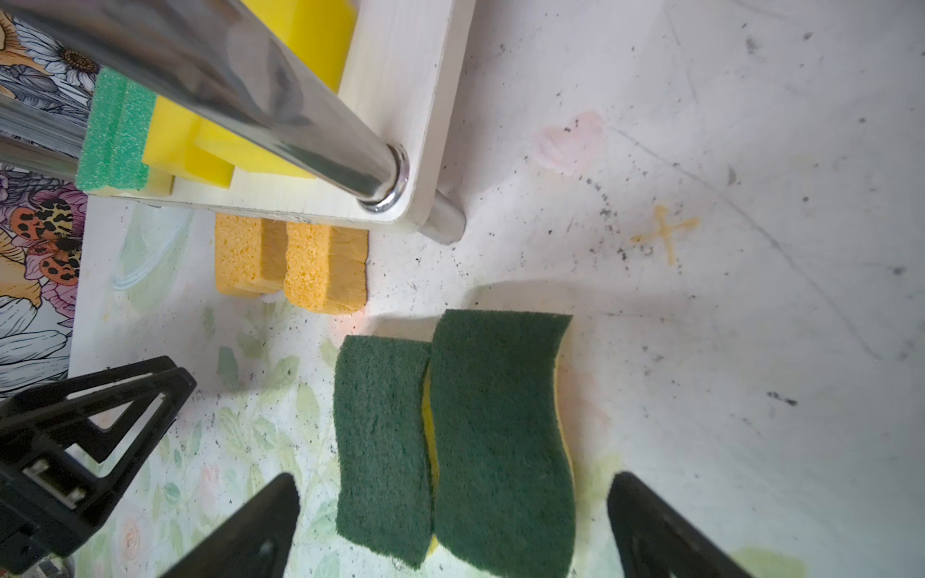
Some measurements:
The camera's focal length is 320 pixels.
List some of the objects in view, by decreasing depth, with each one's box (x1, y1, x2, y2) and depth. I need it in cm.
- light green sponge: [76, 69, 128, 191]; 29.7 cm
- green scouring sponge: [76, 69, 172, 195]; 27.4 cm
- light green sponge: [109, 80, 157, 189]; 25.3 cm
- yellow sponge: [215, 213, 287, 296]; 25.3 cm
- yellow sponge: [284, 223, 368, 315]; 20.8 cm
- yellow sponge: [142, 96, 234, 188]; 20.1 cm
- green scouring sponge: [333, 336, 433, 568]; 17.7 cm
- green scouring sponge: [430, 310, 576, 578]; 14.3 cm

